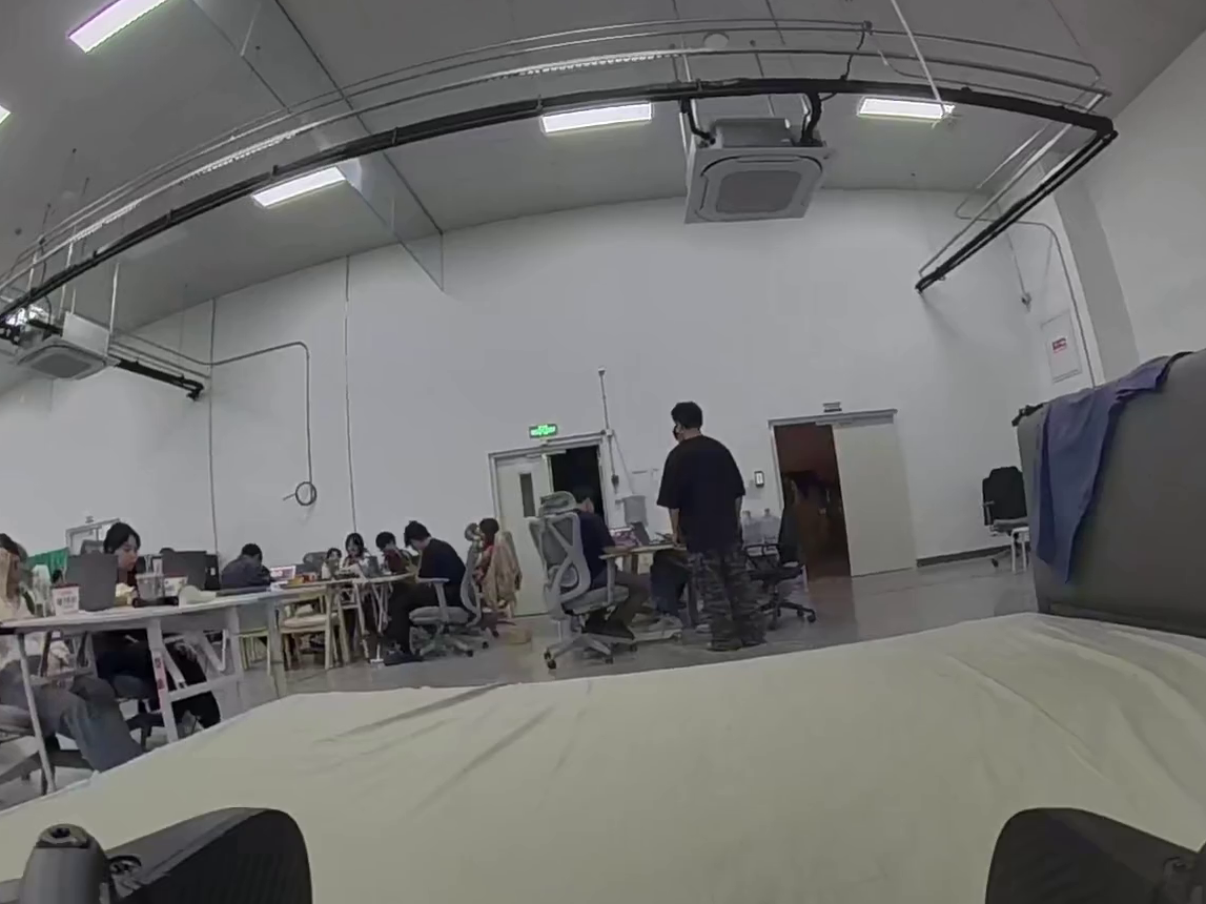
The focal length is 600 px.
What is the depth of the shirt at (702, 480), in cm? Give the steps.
Real size ≈ 72.7 cm
Edge pixels: (694, 548), (707, 438)
Apparent size = sqrt((707 - 694)^2 + (548 - 438)^2) = 111 px
Distance = focal length * real size / apparent size = 600 * 72.7 / 111 = 393.0 cm
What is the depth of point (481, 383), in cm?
741.8
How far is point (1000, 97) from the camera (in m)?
3.238
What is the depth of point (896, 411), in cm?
732.5
